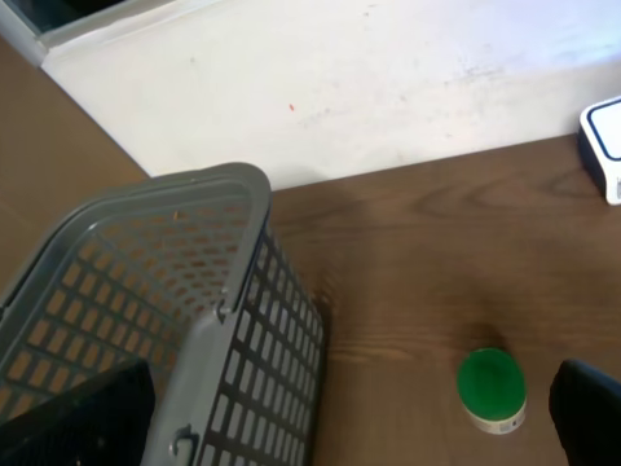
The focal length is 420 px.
- Is the spot at pixel (344,214) nearer than 30 cm to the camera or not? Write 1 for yes and 0 for no.
= 0
- How distant is the spot at pixel (198,423) from the spot at pixel (31,170), in centimeters? Round it. Digits only.
= 54
- Compute the depth of the spot at pixel (578,113) in camera coordinates. (in centimeters) Round it. Digits only.
= 60
- What is the depth value of the spot at pixel (198,423), in centimeters? Round it. Digits only.
= 28
- State how much farther from the camera the spot at pixel (356,299) is than the spot at pixel (489,382). (in centimeters) Round it. Digits only.
= 21
- Estimate depth: the spot at pixel (31,170). (in centimeters) Round it. Digits only.
= 65
- How far is the spot at pixel (356,299) located from the spot at pixel (206,325), in centimeters? Round it. Digits only.
= 24
- Estimate the distance that separates the spot at pixel (489,382) and the spot at pixel (578,113). (in centimeters) Round it. Digits only.
= 45
